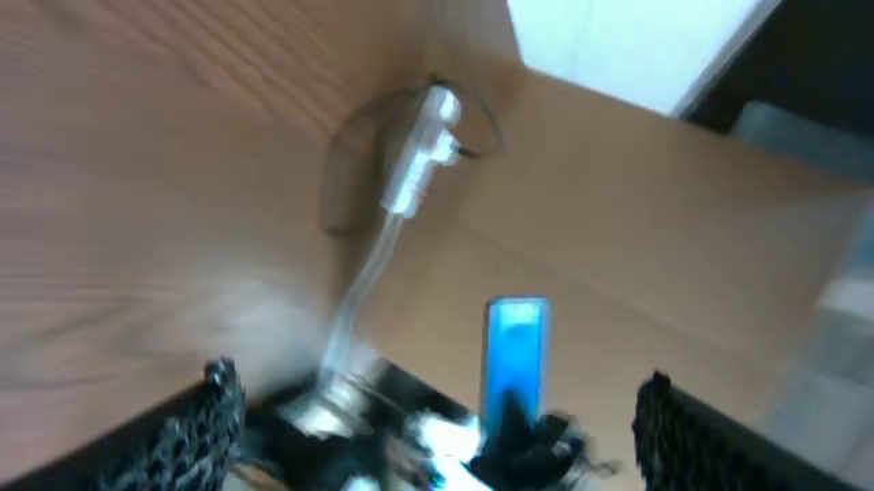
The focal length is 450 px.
1. The phone at 516,314: how far in front of the fingers, along the direction the hand points? Tell me briefly.
30.1cm along the approach axis.
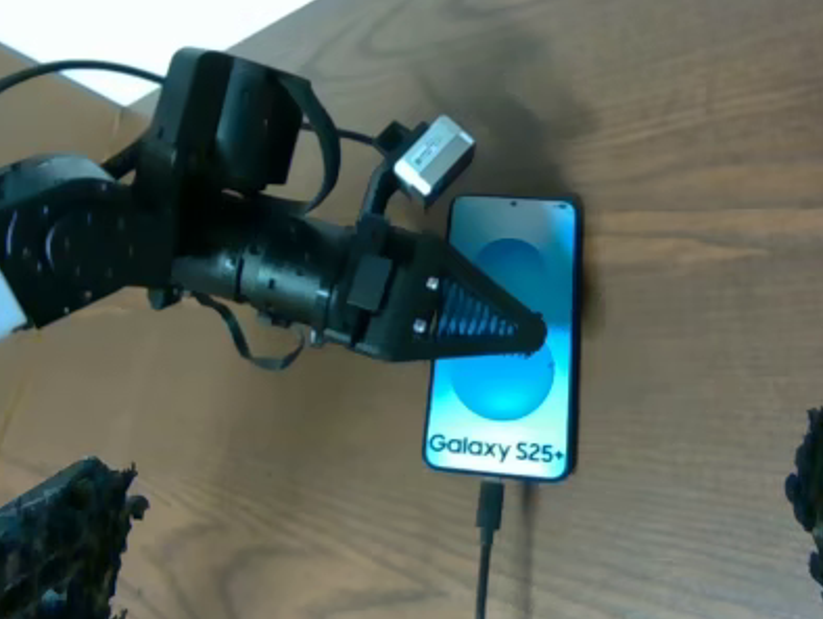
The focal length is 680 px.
2. The phone at 502,417: how far in front of the fingers, along the direction the hand points? Tell me briefly.
21.4cm along the approach axis.
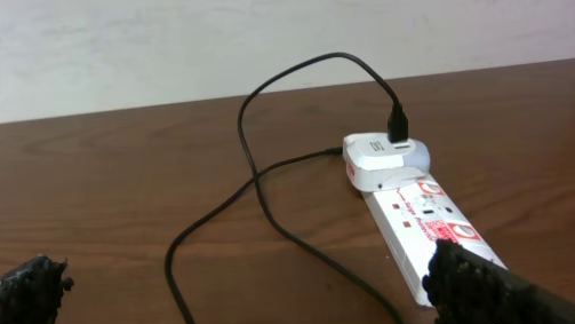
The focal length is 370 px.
3. The white adapter at 388,164: how far in front of the fingers, along the direction the hand points? Tell me briefly.
21.4cm along the approach axis.
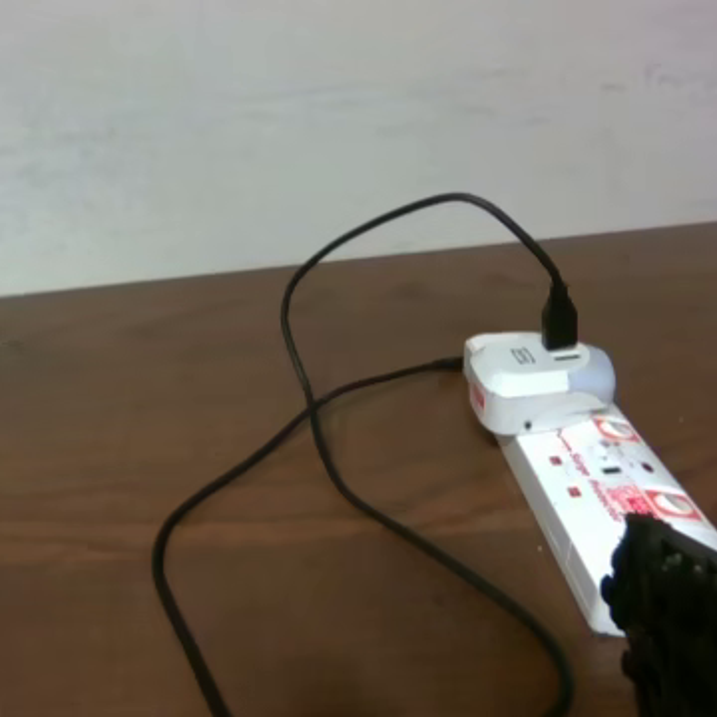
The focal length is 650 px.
4. The white adapter at 538,387: how far in front of the fingers, along the direction the hand points? Tell me briefly.
21.3cm along the approach axis.
